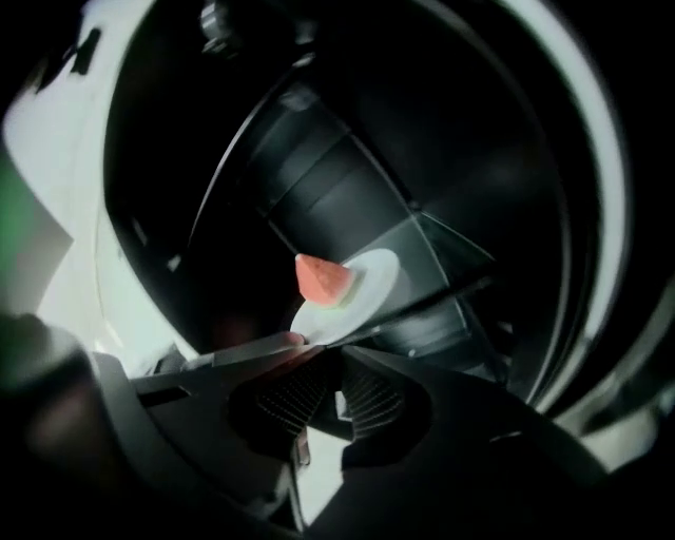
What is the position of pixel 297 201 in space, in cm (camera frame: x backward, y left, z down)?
(-33.4, 8.6, -15.0)

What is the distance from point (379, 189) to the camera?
29.6cm

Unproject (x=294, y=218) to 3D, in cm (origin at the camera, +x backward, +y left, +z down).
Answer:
(-35.4, 9.7, -11.7)

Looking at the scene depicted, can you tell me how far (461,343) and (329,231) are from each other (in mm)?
492

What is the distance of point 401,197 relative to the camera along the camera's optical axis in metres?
0.295

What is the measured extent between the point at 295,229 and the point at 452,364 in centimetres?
55.4

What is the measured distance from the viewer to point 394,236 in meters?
0.328

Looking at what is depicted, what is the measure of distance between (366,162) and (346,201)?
8.8 cm

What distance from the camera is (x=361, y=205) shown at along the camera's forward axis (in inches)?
12.47

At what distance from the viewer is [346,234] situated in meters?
0.352

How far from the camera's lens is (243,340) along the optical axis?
0.218m

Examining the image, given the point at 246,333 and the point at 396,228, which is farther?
the point at 396,228

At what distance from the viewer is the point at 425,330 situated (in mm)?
435

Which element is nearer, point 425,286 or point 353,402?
point 353,402

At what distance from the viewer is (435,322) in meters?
0.413

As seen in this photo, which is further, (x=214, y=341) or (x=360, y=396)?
(x=214, y=341)

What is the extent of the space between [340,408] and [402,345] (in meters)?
0.296
